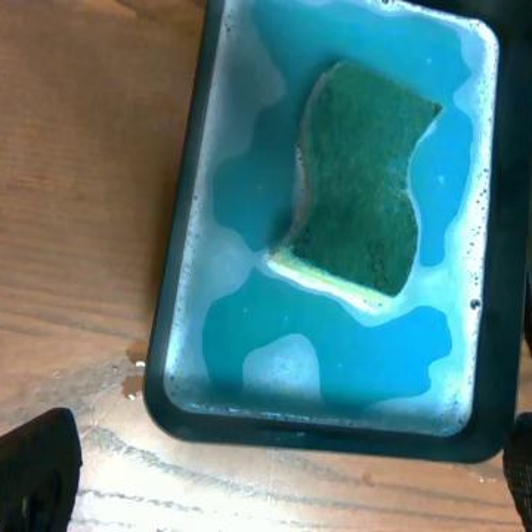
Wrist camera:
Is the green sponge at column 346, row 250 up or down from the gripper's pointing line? For pointing at the green sponge at column 346, row 250, the required vertical shift in the gripper frame is down.
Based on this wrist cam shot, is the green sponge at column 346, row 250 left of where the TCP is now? No.
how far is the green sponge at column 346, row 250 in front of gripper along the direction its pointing The forward offset of the green sponge at column 346, row 250 from the gripper's fingertips along the gripper's pointing direction is 154 millimeters.
